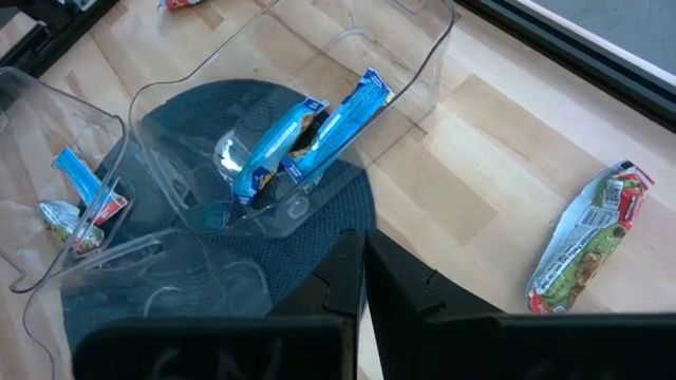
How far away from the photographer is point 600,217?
257mm

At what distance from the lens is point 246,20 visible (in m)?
0.445

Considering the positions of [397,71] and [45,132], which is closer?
[397,71]

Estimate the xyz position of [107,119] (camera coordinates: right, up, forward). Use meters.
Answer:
(-0.312, 0.094, 0.465)

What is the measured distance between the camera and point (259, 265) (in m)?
0.338

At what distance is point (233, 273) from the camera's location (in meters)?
0.342

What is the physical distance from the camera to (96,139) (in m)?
0.459

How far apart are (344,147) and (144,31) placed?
0.387 metres

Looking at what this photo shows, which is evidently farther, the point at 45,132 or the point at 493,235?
the point at 45,132

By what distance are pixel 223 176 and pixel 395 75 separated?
21.4cm

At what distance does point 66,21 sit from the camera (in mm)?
521

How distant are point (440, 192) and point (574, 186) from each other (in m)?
0.105

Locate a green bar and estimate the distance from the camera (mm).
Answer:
(586, 236), 250 mm

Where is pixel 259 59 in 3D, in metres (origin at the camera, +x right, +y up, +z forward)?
(-0.093, 0.158, 0.419)

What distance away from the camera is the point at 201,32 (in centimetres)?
46.4

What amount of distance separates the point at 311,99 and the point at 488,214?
0.672ft

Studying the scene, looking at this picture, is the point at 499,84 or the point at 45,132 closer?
the point at 499,84

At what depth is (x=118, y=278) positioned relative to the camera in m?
0.349
